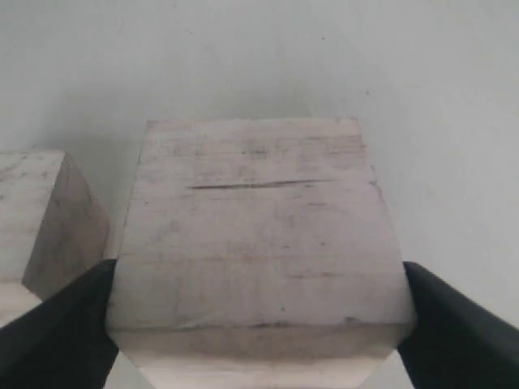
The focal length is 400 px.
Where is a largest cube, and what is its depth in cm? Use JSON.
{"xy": [259, 235], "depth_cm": 11.0}
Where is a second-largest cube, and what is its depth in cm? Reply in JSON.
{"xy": [40, 211], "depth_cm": 14.6}
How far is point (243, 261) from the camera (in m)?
0.10
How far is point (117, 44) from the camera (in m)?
0.31
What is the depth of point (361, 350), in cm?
10.8
